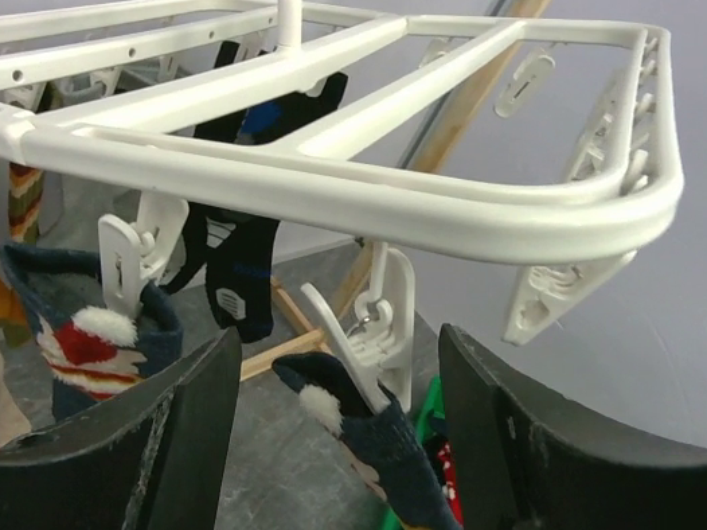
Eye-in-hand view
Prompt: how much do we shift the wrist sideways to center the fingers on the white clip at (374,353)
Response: Right: 1.1 centimeters.

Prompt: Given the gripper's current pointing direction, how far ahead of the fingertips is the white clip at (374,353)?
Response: 1.1 centimeters.

